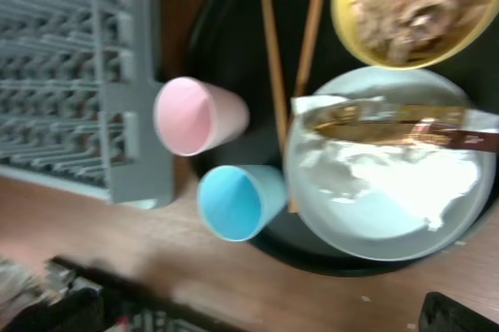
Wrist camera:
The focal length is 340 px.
What lateral and vertical jog brings the TCP onto the line toward the yellow bowl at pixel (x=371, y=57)?

Right by 9.3 cm; up by 5.2 cm.

What lateral and vertical jog brings the TCP onto the line toward the black tray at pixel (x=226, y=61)?

Left by 4.2 cm; up by 4.0 cm.

Teleop check — nudging the hand 17 cm forward, would it still be short of the black tray?

Yep.

